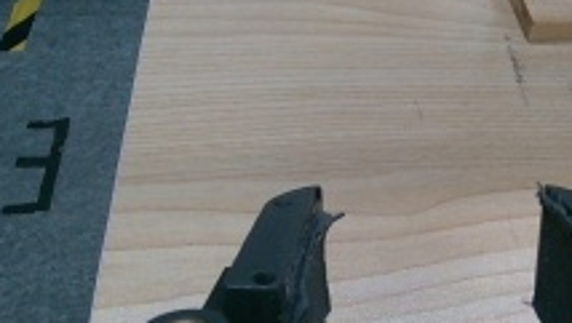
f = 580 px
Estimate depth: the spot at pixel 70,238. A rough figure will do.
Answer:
That's 41 in.
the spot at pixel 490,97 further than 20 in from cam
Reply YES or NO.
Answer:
NO.
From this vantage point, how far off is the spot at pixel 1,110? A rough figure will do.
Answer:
It's roughly 50 in from the lens.
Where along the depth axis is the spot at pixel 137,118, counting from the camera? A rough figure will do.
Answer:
Approximately 9 in.
